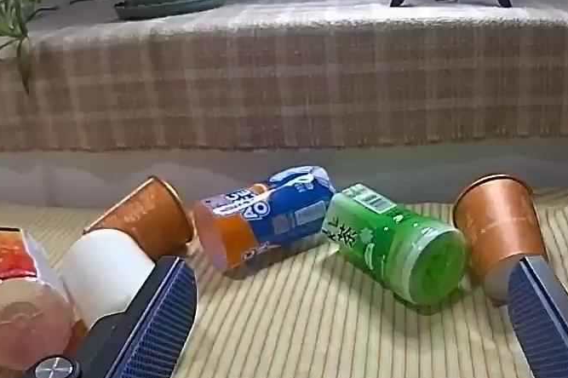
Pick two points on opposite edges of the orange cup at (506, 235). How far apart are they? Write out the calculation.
Physical span ≈ 5.8 cm
Edge pixels: (466, 248), (540, 226)
Span in pixels = √((540 - 466)² + (248 - 226)²) = 77 px
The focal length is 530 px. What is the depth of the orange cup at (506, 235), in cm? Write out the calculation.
Distance from the camera = focal length × physical span / span in pixels = 530 × 5.8 / 77 = 39.9 cm
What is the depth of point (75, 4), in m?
0.864
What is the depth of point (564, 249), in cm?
42.1
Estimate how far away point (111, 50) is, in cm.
50.6
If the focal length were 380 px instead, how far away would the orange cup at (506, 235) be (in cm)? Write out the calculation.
Distance from the camera = focal length × physical span / span in pixels = 380 × 5.8 / 77 = 28.6 cm
